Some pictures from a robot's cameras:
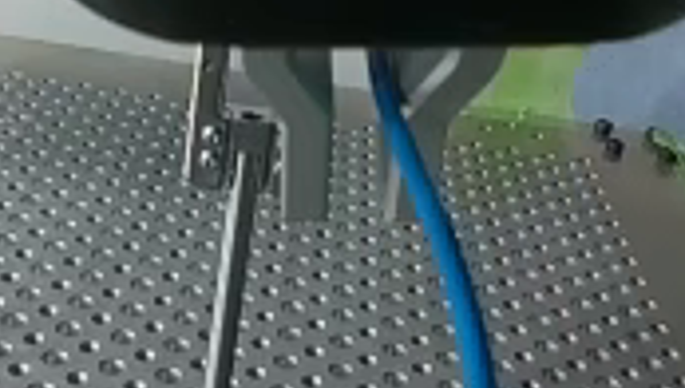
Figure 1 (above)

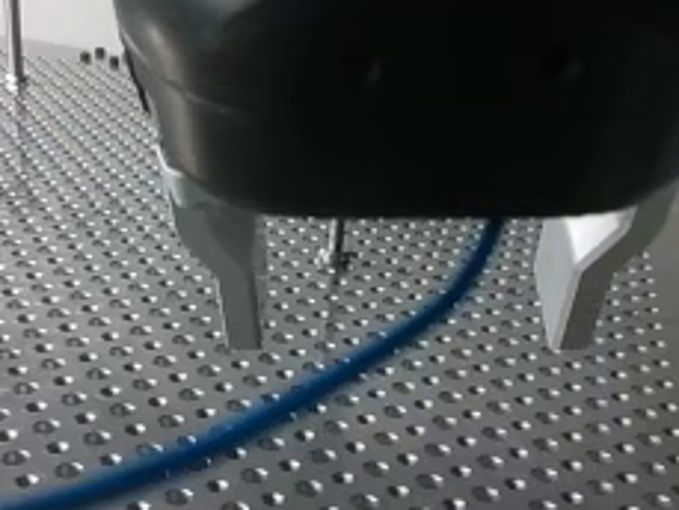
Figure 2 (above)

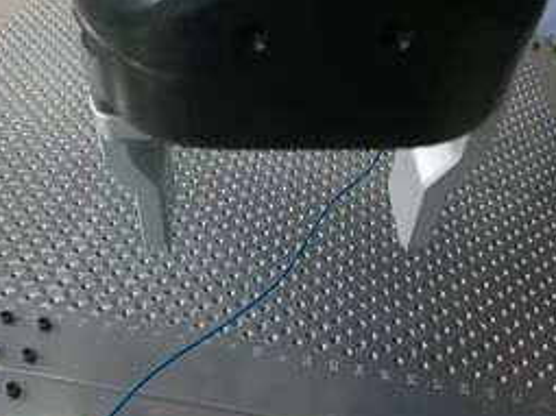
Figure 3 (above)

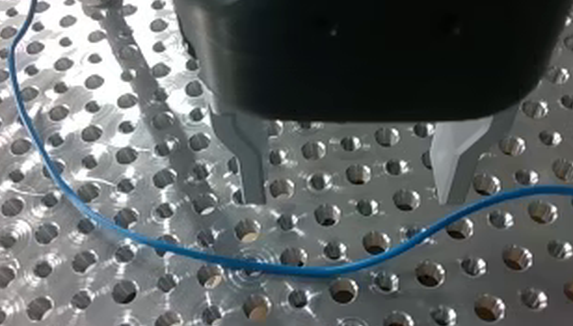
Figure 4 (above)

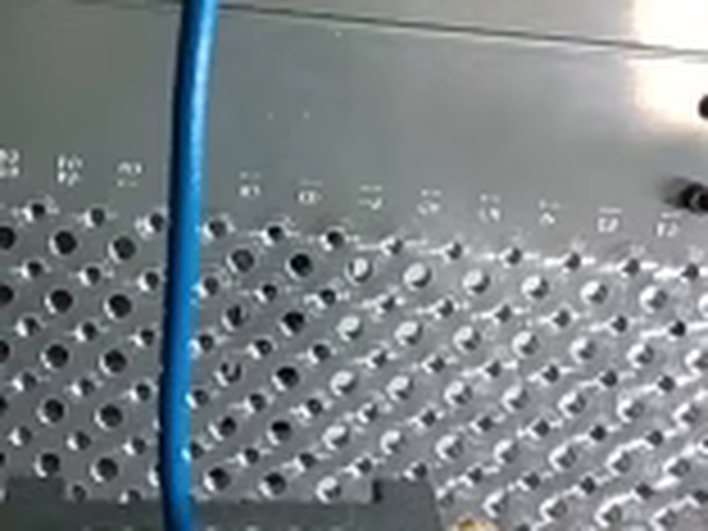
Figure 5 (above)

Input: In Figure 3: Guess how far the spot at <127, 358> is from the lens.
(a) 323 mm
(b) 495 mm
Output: b
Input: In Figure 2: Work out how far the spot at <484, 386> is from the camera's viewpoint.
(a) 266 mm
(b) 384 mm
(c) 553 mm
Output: b
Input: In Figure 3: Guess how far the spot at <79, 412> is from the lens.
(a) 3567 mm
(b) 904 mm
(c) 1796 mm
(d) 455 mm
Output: d
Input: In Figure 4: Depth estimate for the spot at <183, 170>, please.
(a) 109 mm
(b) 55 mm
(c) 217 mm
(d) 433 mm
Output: c
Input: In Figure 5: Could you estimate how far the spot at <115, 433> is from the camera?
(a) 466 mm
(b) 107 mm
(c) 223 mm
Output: a
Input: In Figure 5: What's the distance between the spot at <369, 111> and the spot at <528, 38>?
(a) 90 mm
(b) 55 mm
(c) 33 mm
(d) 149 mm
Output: b
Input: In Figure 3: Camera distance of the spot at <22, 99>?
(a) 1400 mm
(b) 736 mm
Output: b
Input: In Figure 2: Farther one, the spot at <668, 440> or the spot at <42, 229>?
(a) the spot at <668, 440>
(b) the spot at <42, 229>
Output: b
